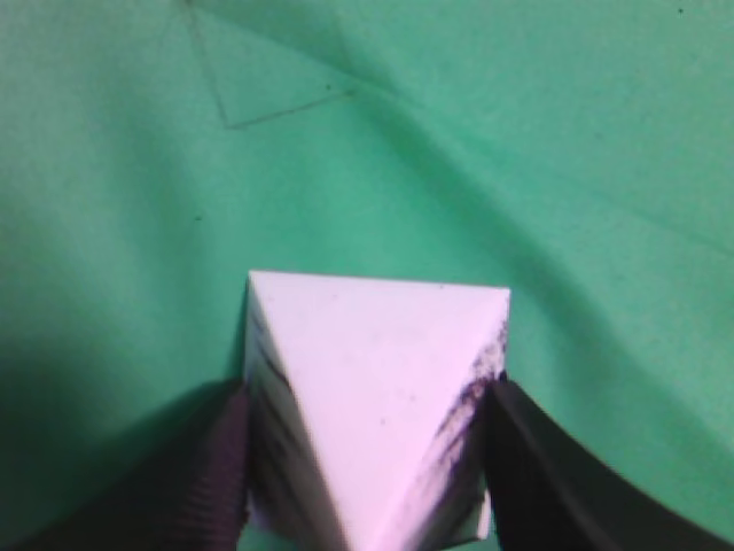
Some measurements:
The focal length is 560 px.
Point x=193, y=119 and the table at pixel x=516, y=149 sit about 7.4 centimeters from each other.
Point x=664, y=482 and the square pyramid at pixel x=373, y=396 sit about 8.8 centimeters from each other.
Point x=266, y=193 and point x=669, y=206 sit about 9.5 centimeters from each other.
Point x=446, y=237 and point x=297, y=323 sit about 4.2 centimeters from each other.
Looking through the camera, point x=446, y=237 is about 13.3 centimeters away.
